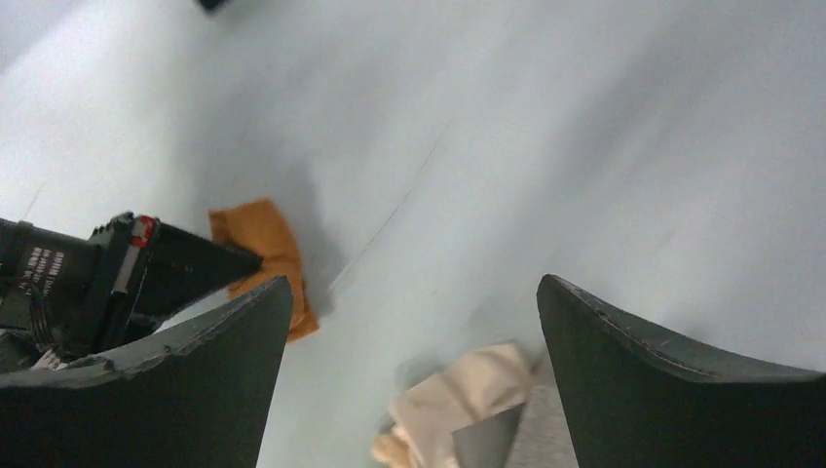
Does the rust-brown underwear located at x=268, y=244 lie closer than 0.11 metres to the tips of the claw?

Nope

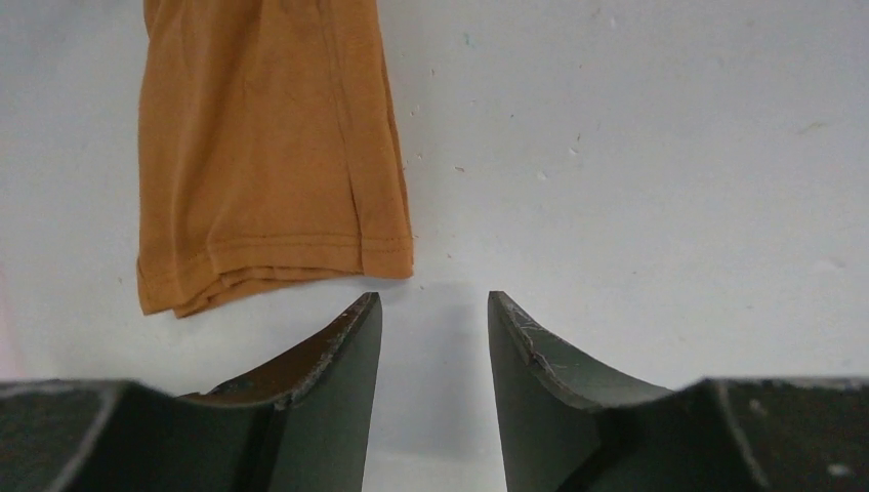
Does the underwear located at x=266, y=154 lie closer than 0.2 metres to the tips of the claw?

Yep

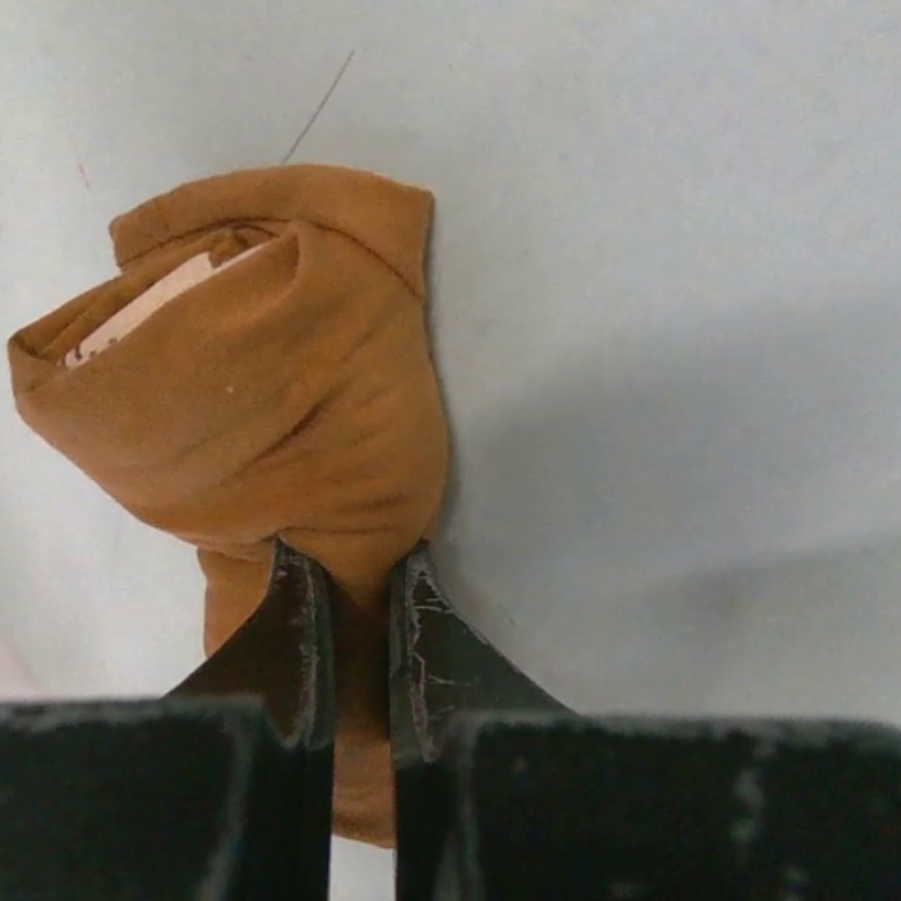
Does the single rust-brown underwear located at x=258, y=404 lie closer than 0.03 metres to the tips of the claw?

Nope

